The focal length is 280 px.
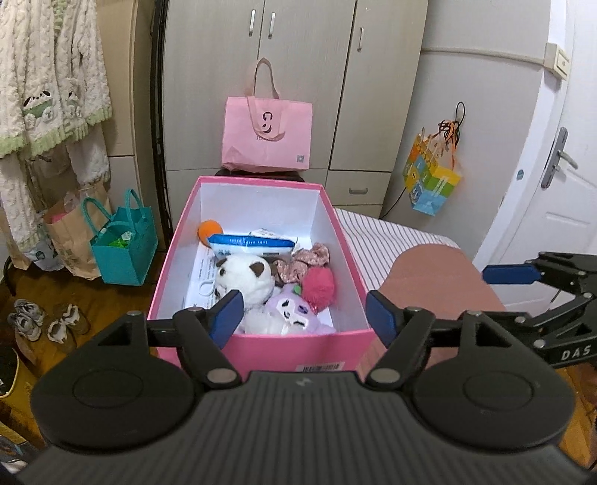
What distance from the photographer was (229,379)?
5.9 centimetres

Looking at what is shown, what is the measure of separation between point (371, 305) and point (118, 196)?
136.5 cm

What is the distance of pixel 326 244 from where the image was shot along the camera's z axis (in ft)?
1.35

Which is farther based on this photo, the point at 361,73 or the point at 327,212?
the point at 361,73

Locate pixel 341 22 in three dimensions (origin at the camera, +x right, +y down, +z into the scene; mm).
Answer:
(154, -802, 847)

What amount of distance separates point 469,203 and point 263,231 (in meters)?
0.74

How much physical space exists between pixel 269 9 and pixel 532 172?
40.90 inches

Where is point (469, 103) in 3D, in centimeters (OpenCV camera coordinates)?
(60.3, -45.9, 79.3)

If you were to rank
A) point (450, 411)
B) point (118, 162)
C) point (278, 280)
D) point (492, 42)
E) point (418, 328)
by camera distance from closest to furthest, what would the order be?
point (450, 411) → point (418, 328) → point (278, 280) → point (492, 42) → point (118, 162)

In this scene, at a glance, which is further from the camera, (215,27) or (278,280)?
(215,27)

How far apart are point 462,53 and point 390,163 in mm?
652

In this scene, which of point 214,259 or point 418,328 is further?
point 214,259

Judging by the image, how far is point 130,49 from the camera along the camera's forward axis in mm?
777

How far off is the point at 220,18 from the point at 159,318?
992mm

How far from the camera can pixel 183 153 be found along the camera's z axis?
101.0 cm

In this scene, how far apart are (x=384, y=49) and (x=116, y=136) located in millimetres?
1201

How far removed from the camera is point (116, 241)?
36.76 inches

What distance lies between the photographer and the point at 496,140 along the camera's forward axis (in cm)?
68.8

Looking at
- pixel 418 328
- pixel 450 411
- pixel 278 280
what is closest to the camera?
pixel 450 411

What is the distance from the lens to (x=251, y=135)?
929 millimetres

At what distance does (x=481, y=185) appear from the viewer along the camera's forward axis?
76.8 cm

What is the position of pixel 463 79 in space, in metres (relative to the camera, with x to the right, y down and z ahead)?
(0.607, -0.566, 0.800)

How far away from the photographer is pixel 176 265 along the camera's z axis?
0.30 m
